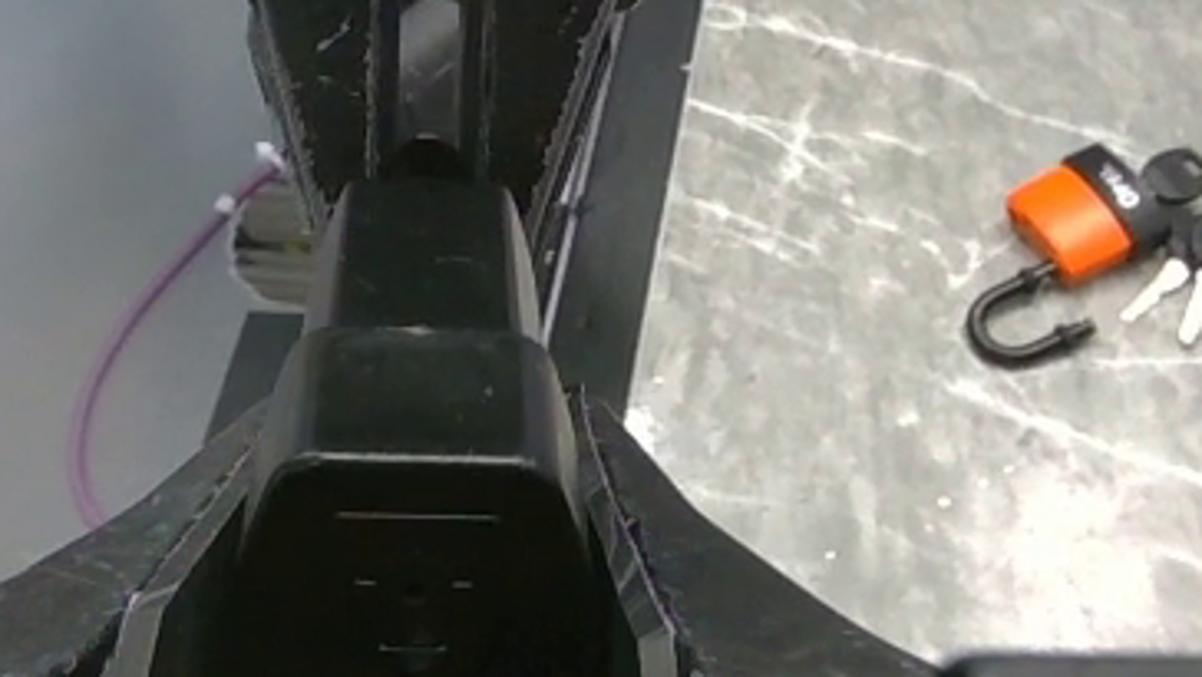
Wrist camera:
Q1. Does the padlock at (1088, 216) have a width larger than 0.77 inches? True or false?
A1. true

Q2. How far off is the padlock at (1088, 216) from whoever took this picture, in inches?
A2. 19.0

